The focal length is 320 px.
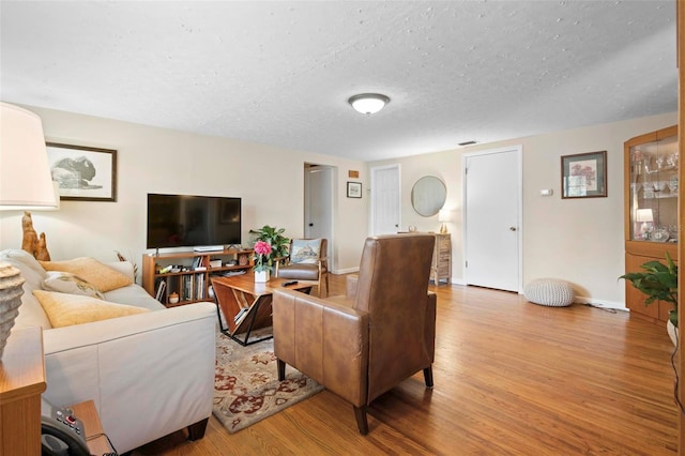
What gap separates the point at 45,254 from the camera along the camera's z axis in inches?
120

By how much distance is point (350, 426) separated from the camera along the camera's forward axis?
1715 millimetres

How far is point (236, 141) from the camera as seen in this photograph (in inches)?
185

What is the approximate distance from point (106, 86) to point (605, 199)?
5.42 m

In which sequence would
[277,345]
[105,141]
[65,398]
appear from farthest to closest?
[105,141] → [277,345] → [65,398]

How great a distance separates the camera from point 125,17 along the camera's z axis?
184cm

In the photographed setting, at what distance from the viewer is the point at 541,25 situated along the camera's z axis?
1.93 metres

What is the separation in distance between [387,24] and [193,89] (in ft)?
6.04

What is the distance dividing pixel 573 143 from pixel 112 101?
5.29 metres

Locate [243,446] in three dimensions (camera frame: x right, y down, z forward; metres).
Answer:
(-0.48, 1.05, 1.56)

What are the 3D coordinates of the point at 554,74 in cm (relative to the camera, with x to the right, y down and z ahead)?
(169, -122, 257)

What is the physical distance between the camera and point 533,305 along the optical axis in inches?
159

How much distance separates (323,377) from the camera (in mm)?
1762

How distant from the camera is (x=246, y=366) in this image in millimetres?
2381

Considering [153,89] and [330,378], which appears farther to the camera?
[153,89]

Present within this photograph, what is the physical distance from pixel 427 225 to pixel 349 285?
3667 millimetres

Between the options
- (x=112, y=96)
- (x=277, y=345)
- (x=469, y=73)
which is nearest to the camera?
(x=277, y=345)

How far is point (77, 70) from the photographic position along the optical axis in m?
2.49

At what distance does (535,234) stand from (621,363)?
2.32 m

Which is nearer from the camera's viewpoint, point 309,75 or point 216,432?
point 216,432

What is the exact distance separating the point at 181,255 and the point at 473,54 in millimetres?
3616

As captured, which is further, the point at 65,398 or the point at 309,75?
the point at 309,75

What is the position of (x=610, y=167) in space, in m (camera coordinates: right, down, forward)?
(3.22, -0.73, 3.88)
